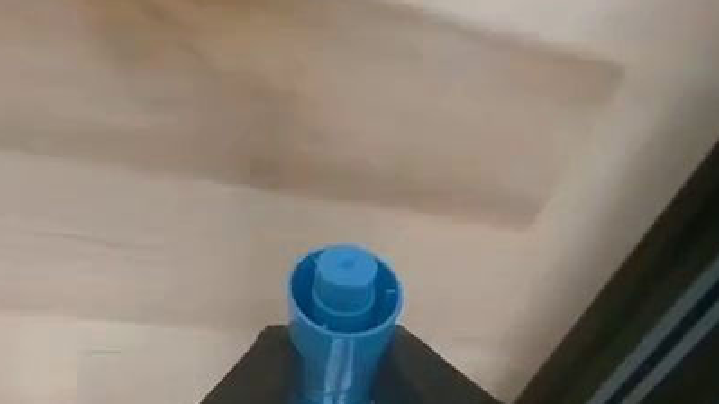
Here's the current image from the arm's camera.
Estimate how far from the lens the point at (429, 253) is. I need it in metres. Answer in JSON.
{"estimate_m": 0.159}
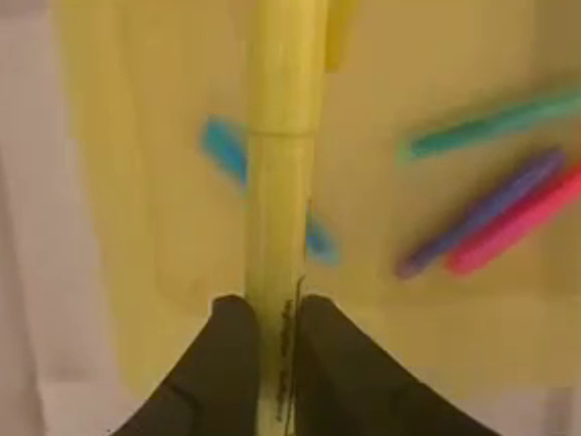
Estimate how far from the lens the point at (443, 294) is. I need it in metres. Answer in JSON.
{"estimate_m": 0.333}
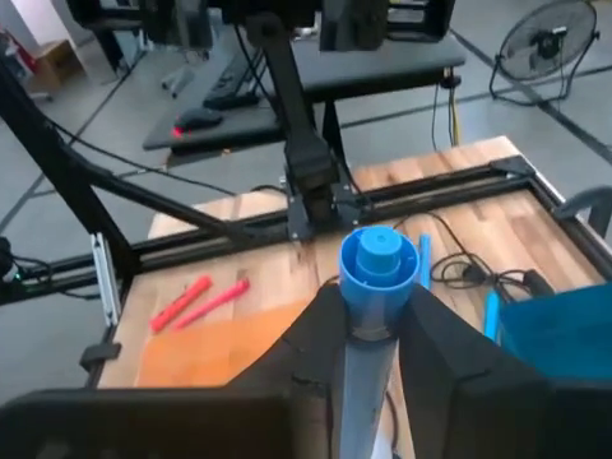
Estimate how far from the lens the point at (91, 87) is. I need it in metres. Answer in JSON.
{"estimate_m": 5.057}
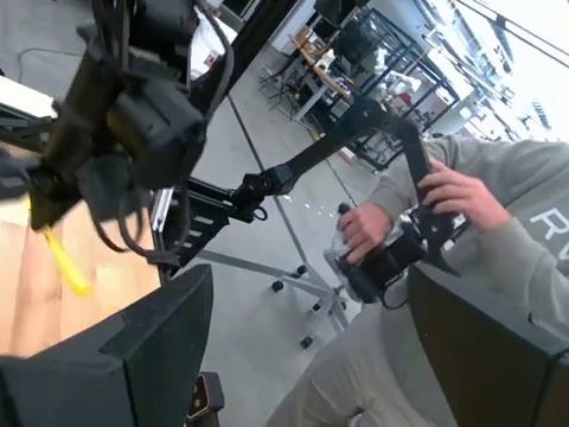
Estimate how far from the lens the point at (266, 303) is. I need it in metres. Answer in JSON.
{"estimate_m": 2.205}
